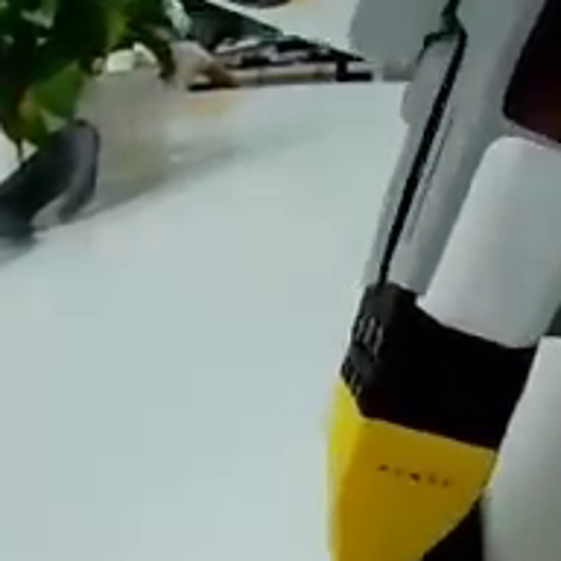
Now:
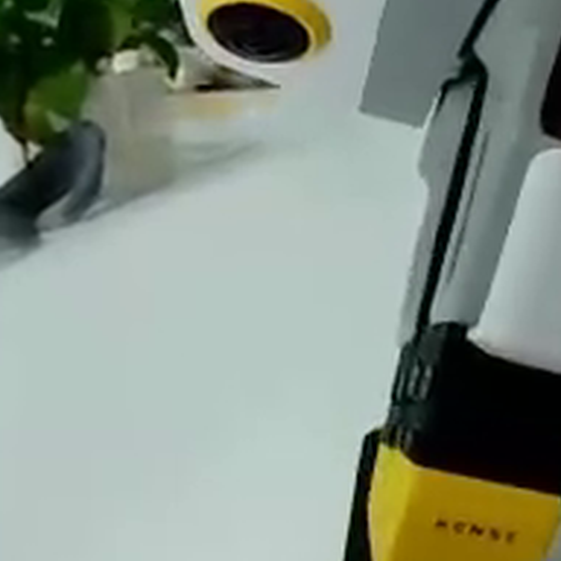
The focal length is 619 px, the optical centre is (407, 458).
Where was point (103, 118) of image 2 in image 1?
[97, 118]
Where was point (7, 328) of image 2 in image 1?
[2, 329]
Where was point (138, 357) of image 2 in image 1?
[133, 359]
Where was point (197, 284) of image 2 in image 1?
[191, 285]
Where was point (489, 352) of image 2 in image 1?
moved
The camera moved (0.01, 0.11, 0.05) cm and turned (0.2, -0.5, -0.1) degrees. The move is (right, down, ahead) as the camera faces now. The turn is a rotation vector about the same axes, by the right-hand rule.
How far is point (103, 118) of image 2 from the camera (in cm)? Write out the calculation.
Match in image 1: (97, 118)
Lens distortion: too large to triangulate
Depth ~ 45.9 cm
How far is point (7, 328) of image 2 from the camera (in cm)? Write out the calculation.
Match in image 1: (2, 329)
Lens distortion: too large to triangulate
Depth ~ 30.6 cm
